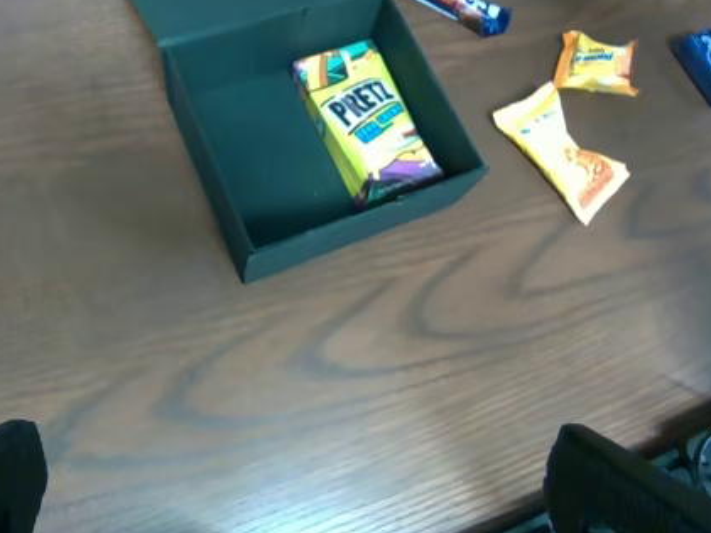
(1) In terms of distance from the camera, does the spot at pixel (125, 127) exceed the spot at pixel (524, 179)?
Solution: no
(2) The spot at pixel (232, 267) vs the spot at pixel (634, 213), which is nearer the lens?
Solution: the spot at pixel (232, 267)
(3) Could you estimate how far the spot at pixel (274, 331) is from the camera?
Solution: 17.2 inches
